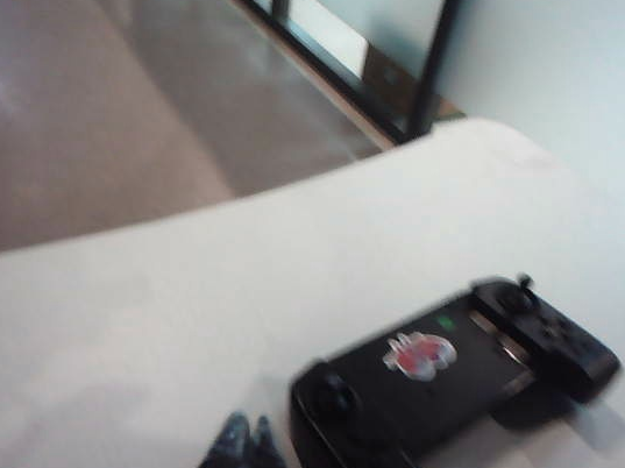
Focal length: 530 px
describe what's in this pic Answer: A black game-style controller with a red and white sticker lies on a white table, with a grey-brown floor and glass panels behind it.
Of the two, the remote control @ (454,376) and the spot at (103,47), which is closest to the camera? Answer: The remote control @ (454,376)
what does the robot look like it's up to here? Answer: It seems to be reaching toward a black controller, perhaps to pick it up.
how far is it the spot at (361,111) to the white table @ (128,330) Answer: ~1.95 meters
Please determine whether the spot at (156,78) is closer to the camera than the white table @ (128,330). Return a boolean. Answer: False
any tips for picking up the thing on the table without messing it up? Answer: Grip the body, avoid the thumbsticks
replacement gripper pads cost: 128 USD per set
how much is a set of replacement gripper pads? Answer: 128 USD
